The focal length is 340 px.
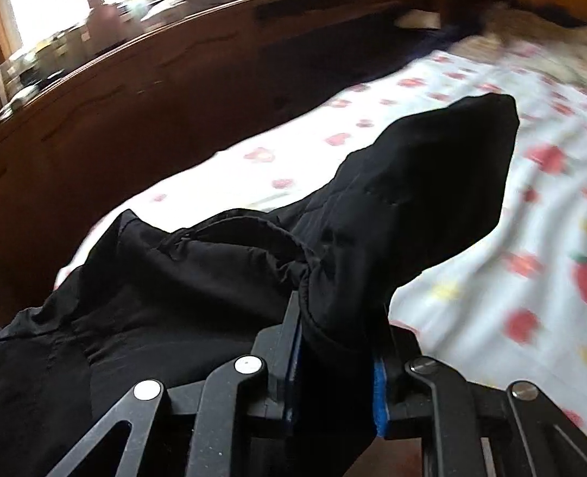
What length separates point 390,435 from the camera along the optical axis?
0.07 m

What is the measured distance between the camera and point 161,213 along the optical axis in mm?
436

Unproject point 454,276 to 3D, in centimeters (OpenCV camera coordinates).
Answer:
(14.7, 3.6, 28.0)

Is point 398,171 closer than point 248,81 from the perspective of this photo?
Yes

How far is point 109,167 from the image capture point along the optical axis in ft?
2.60

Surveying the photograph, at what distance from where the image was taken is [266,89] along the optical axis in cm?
102.2

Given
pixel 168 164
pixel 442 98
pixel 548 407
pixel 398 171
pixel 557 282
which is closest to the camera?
pixel 548 407

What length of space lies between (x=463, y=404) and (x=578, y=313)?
0.26 meters

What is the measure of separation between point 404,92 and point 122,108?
0.70 m

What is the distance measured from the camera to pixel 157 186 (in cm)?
50.0

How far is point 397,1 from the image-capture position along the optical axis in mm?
1181

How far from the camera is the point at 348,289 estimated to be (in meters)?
0.09

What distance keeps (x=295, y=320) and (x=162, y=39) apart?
3.008 ft

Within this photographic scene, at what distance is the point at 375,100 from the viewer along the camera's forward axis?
580mm

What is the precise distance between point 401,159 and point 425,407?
2.65 inches

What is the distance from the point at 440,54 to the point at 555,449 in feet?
3.06

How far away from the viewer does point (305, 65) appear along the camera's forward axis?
1.07m

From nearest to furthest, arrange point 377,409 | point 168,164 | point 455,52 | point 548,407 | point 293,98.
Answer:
point 548,407, point 377,409, point 455,52, point 168,164, point 293,98

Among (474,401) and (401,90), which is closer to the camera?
(474,401)

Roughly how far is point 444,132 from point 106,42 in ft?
3.76

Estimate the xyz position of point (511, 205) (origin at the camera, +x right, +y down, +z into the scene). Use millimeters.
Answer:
(242, -35, 313)

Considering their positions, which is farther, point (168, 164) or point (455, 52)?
point (168, 164)

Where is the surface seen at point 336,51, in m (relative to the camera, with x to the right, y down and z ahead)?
(0.145, -0.704, 1.111)
